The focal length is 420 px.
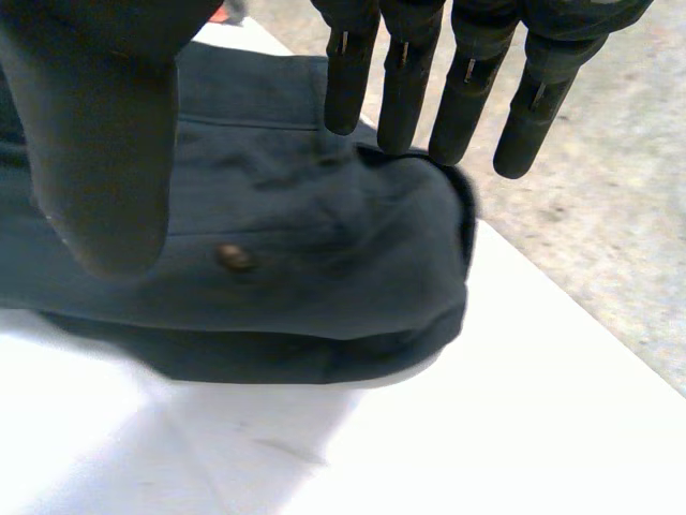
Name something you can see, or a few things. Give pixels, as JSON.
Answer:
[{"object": "small brown button", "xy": [227, 254]}, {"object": "garment", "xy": [323, 268]}]

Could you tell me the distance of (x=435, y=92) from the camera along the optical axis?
0.620 meters
